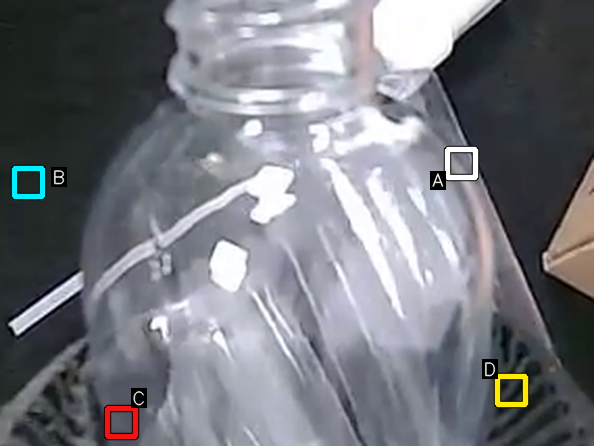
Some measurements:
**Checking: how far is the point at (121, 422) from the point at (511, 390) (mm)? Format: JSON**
{"answer_mm": 45}

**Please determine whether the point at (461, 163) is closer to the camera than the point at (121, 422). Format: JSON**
{"answer": false}

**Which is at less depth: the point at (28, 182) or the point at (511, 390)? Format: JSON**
{"answer": "point at (511, 390)"}

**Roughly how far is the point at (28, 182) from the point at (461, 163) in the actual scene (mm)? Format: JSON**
{"answer_mm": 96}

